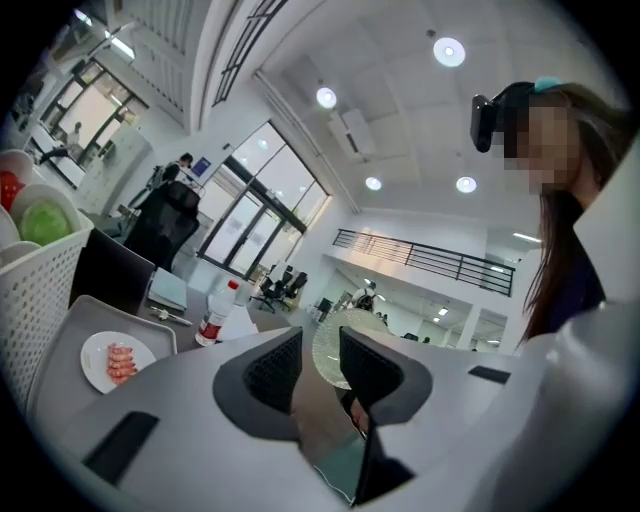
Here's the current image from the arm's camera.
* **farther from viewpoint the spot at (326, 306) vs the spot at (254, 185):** spot at (326, 306)
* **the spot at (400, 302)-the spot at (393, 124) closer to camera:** spot at (393, 124)
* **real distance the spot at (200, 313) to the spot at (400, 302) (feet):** 18.3
